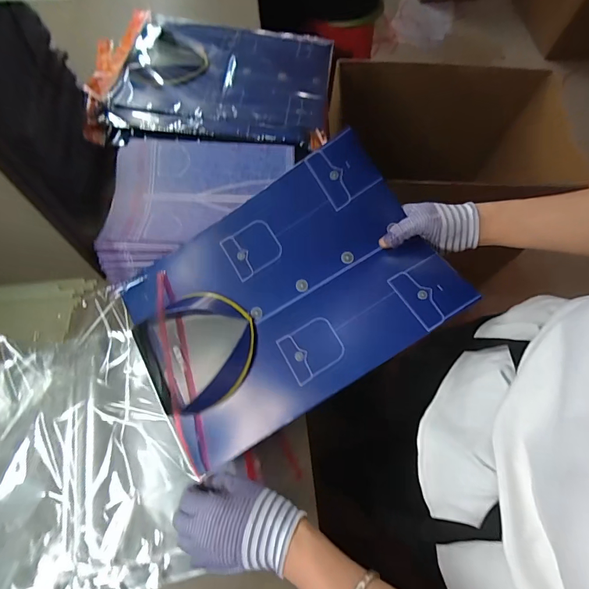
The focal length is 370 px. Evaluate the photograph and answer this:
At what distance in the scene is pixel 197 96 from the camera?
0.73 m

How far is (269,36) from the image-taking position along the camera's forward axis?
80.9 centimetres

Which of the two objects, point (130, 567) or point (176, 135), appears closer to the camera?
point (130, 567)

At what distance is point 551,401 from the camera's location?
0.804 feet

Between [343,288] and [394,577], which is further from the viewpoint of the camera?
[394,577]

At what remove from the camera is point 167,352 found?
0.49 metres

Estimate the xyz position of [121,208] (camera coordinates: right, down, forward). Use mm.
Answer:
(-279, -139, 598)

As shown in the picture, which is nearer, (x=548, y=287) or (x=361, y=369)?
(x=361, y=369)

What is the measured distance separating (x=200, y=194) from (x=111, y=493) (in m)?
0.45

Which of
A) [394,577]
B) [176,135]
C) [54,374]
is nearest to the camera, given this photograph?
[54,374]

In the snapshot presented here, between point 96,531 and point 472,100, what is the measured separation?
1.35m

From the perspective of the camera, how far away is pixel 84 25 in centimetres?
106.7

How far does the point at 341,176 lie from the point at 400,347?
229 mm

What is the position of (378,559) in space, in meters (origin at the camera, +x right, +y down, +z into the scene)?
(0.180, 0.566, 0.788)

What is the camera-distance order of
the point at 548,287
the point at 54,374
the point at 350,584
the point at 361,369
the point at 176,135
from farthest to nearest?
1. the point at 548,287
2. the point at 176,135
3. the point at 54,374
4. the point at 361,369
5. the point at 350,584

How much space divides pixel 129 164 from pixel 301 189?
340 mm

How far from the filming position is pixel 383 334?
430mm

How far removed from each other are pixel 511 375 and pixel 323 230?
272 millimetres

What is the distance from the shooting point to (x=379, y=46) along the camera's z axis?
2.16m

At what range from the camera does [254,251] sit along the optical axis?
0.50 metres

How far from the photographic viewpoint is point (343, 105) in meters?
1.06

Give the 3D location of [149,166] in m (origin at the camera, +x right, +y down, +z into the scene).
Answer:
(-0.252, -0.224, 0.644)

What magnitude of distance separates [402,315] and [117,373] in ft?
1.26
